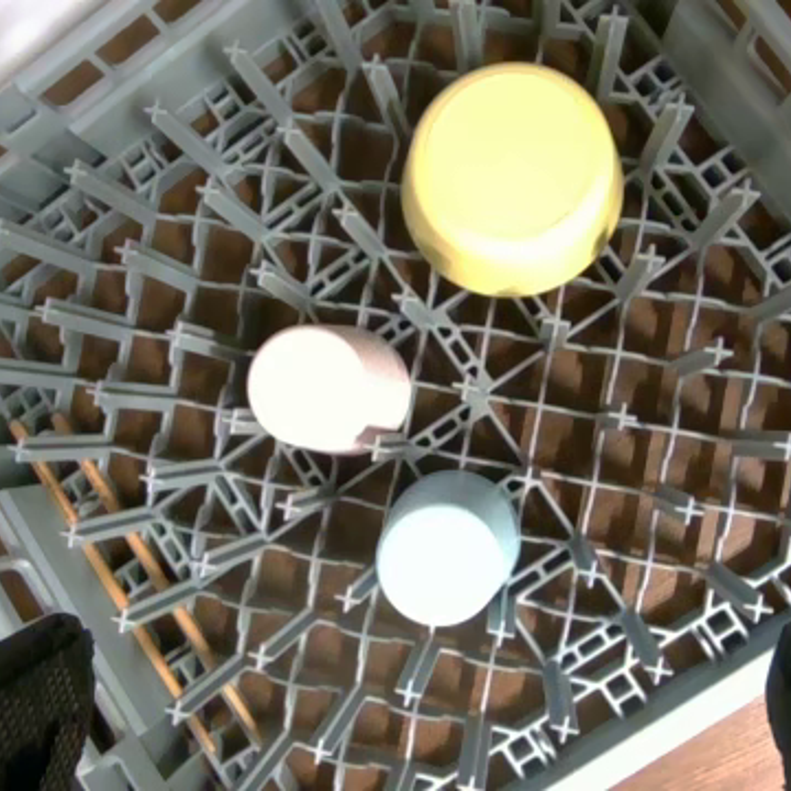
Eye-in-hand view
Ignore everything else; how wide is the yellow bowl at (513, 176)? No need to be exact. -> 109mm.
